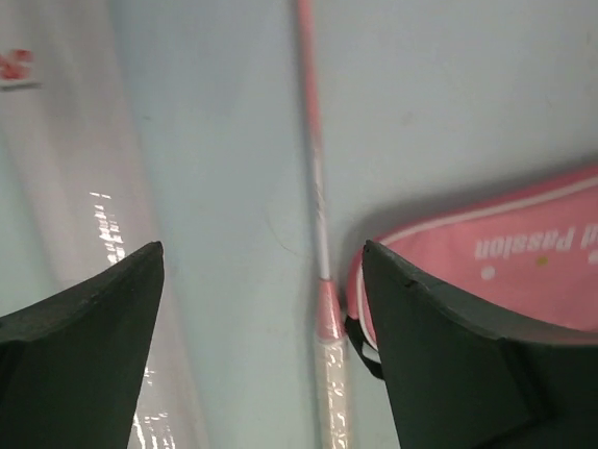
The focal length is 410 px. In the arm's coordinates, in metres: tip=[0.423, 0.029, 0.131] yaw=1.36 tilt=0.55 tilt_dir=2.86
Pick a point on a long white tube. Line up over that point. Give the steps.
Long white tube: pixel (39, 21)
Going straight down, the gripper lands at: (257, 169)
Error right in the picture ≈ -0.121 m
Error up in the picture ≈ 0.090 m
Picture right, in the arm's axes = (cos(yaw), sin(yaw)) = (cos(1.36), sin(1.36)) = (0.209, 0.978)
Picture up, in the arm's axes = (-sin(yaw), cos(yaw)) = (-0.978, 0.209)
Move = error right × picture right + error up × picture up = -0.121 × (0.209, 0.978) + 0.090 × (-0.978, 0.209) = (-0.113, -0.100) m
New position = tip + move = (0.423, 0.029) + (-0.113, -0.100) = (0.310, -0.071) m
Distance to move = √((-0.113)² + (-0.100)²) = 0.151 m
Lined up before the move (within 0.02 m)? 0.151 ≥ 0.02, so no
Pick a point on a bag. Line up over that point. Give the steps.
Bag: pixel (520, 250)
Going straight down, the gripper lands at: (257, 169)
Error right in the picture ≈ 0.180 m
Error up in the picture ≈ -0.059 m
Picture right, in the arm's axes = (cos(yaw), sin(yaw)) = (cos(1.36), sin(1.36)) = (0.209, 0.978)
Picture up, in the arm's axes = (-sin(yaw), cos(yaw)) = (-0.978, 0.209)
Move = error right × picture right + error up × picture up = 0.180 × (0.209, 0.978) + (-0.059) × (-0.978, 0.209) = (0.095, 0.164) m
New position = tip + move = (0.423, 0.029) + (0.095, 0.164) = (0.518, 0.193) m
Distance to move = √(0.095² + 0.164²) = 0.190 m
Lined up before the move (within 0.02 m)? 0.190 ≥ 0.02, so no
